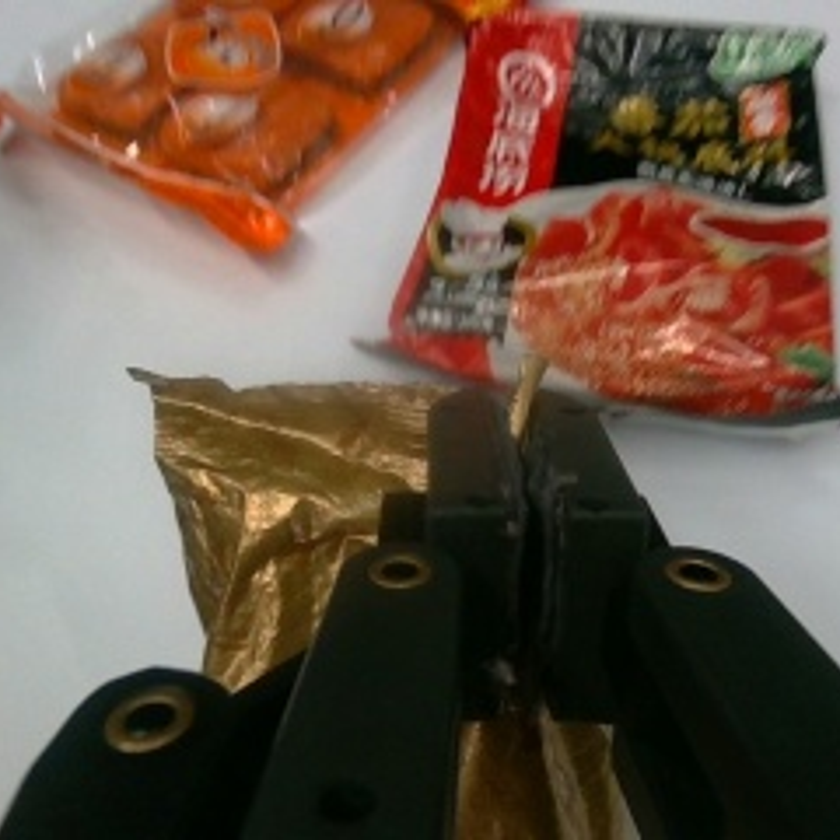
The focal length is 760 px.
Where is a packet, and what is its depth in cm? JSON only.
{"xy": [617, 257], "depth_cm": 24.3}
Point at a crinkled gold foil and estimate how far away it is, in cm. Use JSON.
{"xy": [285, 456], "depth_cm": 12.6}
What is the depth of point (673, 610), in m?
0.066
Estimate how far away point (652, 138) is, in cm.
30.2
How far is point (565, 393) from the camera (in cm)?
22.6
